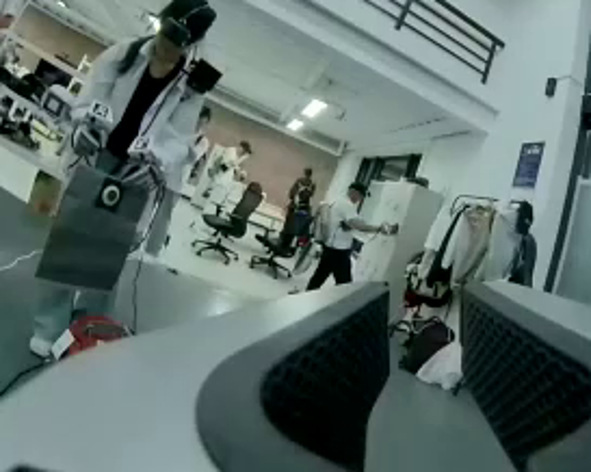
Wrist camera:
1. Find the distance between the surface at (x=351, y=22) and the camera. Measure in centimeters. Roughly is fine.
Its depth is about 265 cm.
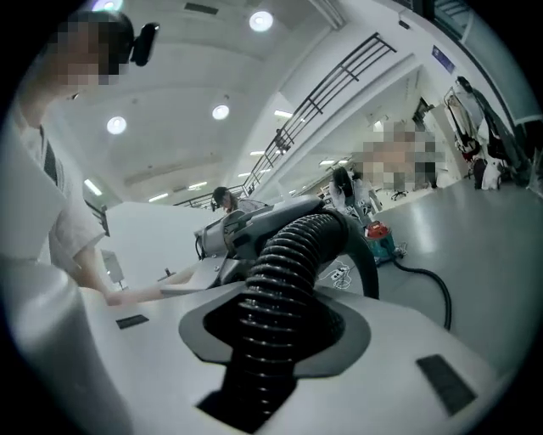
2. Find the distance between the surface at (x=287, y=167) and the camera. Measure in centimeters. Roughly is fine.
Its depth is about 430 cm.
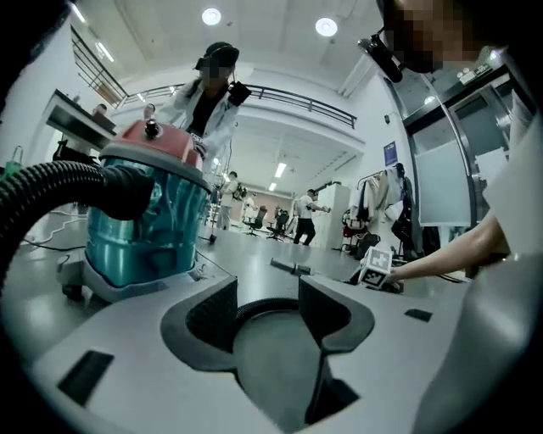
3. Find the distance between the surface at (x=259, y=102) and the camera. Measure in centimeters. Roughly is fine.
Its depth is about 226 cm.
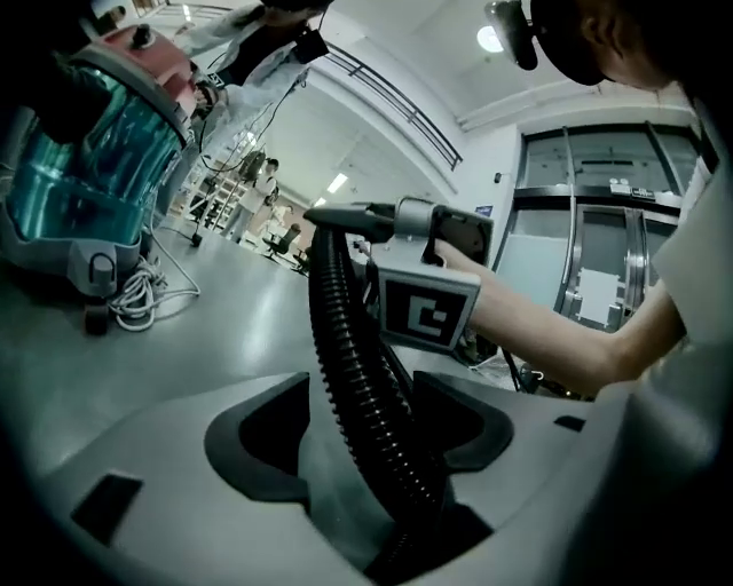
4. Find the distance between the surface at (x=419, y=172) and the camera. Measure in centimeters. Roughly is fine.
Its depth is about 255 cm.
